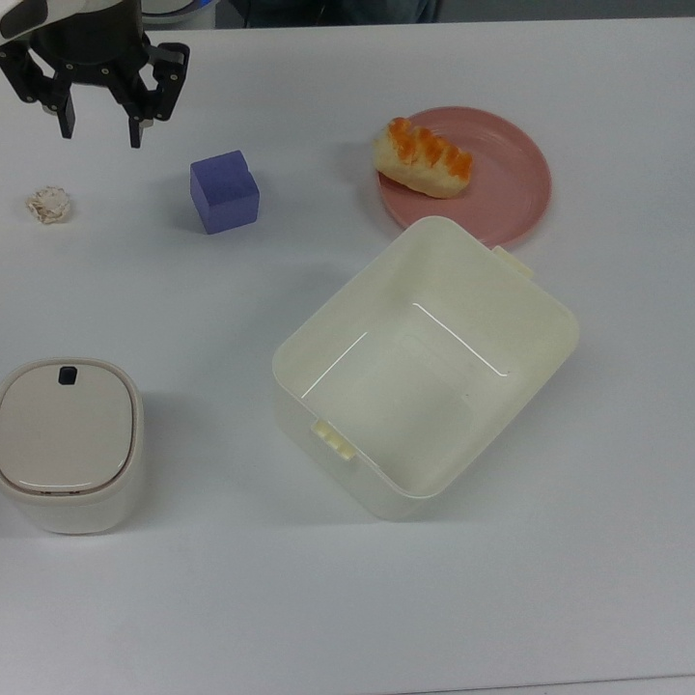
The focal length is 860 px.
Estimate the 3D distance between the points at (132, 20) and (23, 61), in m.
0.11
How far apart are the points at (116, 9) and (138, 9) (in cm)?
3.3
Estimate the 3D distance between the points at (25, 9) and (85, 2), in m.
0.04
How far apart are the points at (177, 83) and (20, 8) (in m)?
0.15
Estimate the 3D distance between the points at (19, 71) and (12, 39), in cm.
2.6
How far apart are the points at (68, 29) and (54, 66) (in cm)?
7.6
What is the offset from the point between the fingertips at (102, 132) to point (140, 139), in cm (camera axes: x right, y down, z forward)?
3.2, 0.8, -0.9
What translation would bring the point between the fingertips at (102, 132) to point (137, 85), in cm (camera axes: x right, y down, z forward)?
3.5, -2.1, -6.0
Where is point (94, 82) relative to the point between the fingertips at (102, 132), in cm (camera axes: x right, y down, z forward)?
0.4, -1.9, -7.3
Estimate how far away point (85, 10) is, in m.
0.54
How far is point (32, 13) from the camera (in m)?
0.51
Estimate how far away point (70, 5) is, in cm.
51.4
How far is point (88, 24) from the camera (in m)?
0.54
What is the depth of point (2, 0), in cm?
48.9
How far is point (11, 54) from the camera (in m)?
0.61
